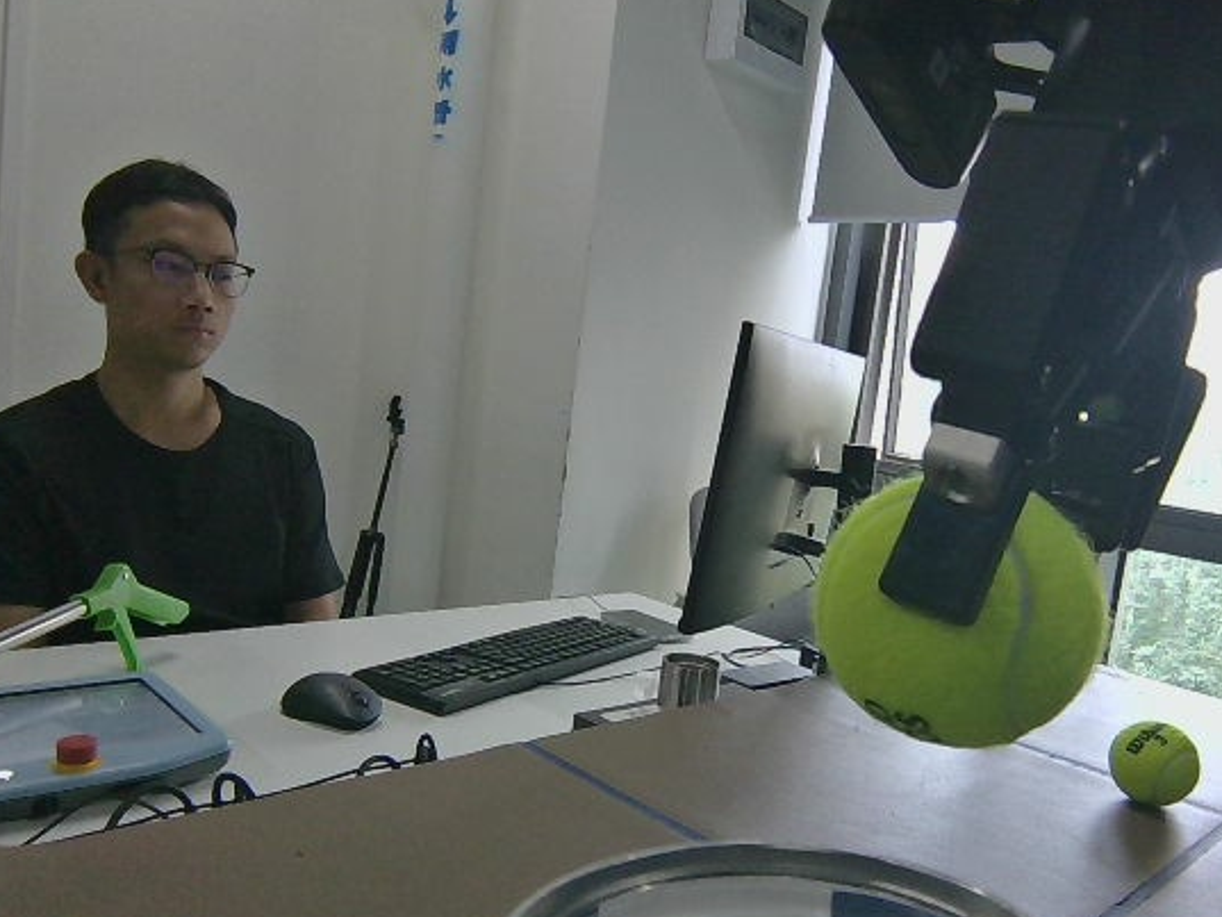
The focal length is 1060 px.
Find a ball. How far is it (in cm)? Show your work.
Location: (1152, 754)
Opposite edges: (1153, 722), (1153, 804)
Size in the image = 804 − 722 = 82 px
Real size ≈ 6.3 cm
Depth = focal length × real size ÷ size in the image = 1060 × 6.3 ÷ 82 = 81.4 cm
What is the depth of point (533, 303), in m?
2.50
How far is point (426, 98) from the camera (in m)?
2.59
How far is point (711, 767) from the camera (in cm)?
80.2
